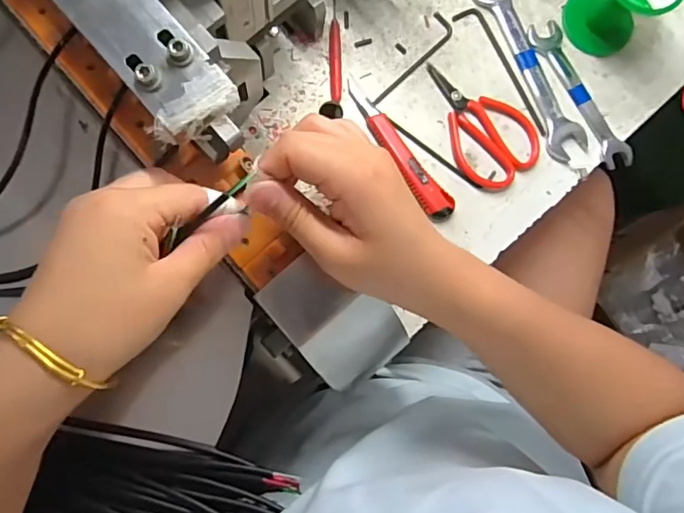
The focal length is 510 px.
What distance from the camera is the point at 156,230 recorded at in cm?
22.6

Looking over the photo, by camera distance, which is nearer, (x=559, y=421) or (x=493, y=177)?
(x=559, y=421)

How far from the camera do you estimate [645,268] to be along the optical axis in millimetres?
1060

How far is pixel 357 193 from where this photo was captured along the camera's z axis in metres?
0.24

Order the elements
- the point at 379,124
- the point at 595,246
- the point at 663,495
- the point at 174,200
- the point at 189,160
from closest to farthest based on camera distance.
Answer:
the point at 174,200 → the point at 663,495 → the point at 189,160 → the point at 379,124 → the point at 595,246

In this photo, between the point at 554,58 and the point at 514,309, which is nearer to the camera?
the point at 514,309

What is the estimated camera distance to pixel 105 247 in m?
0.20

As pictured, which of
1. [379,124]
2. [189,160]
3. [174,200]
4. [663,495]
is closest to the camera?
[174,200]

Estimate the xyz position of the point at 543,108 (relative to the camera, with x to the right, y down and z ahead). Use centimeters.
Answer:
(18.8, -14.0, 48.3)

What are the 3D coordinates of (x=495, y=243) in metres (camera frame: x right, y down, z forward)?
(0.138, -0.013, 0.469)

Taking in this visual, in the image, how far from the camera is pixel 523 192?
18.69 inches

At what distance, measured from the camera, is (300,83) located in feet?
1.51

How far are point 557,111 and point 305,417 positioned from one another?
14.23 inches

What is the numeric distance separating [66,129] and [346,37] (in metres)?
0.27

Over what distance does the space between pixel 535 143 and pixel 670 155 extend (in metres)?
1.02

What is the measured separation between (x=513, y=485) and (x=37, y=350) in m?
0.23

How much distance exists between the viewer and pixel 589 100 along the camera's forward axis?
48.6 cm

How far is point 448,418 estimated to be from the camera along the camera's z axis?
393 millimetres

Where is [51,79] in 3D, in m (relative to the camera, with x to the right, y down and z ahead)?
(-0.191, -0.117, 0.315)

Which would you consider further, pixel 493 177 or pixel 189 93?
pixel 493 177

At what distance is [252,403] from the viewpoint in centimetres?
50.4

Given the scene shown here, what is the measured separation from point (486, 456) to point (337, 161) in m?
0.28

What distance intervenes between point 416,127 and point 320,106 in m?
0.09
